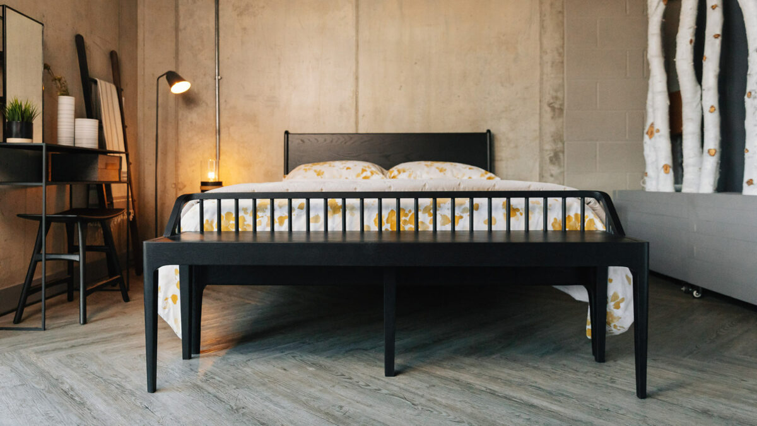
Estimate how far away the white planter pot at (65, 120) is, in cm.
323.2
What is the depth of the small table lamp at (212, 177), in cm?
445.7
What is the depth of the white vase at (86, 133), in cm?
336.1
